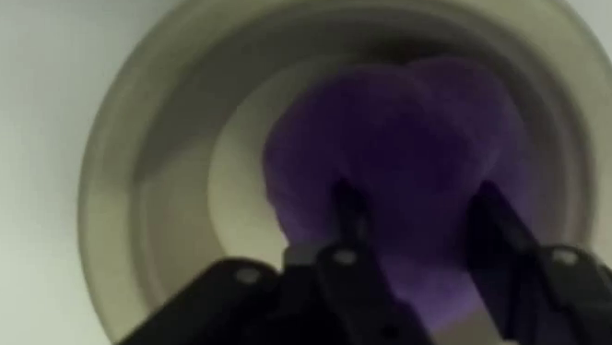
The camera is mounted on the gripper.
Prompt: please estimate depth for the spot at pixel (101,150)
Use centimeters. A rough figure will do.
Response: The camera is 18 cm from the spot at pixel (101,150).

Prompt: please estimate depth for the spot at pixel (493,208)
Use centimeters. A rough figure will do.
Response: The camera is 15 cm from the spot at pixel (493,208).

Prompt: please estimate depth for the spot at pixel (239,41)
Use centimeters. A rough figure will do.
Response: The camera is 17 cm from the spot at pixel (239,41).

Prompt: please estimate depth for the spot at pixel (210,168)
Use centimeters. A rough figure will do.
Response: The camera is 21 cm from the spot at pixel (210,168).

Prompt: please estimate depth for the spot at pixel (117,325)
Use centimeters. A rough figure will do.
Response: The camera is 19 cm from the spot at pixel (117,325).

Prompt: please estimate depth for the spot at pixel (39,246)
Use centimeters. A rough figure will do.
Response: The camera is 22 cm from the spot at pixel (39,246).

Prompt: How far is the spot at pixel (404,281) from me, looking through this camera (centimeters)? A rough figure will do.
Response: 16 cm.

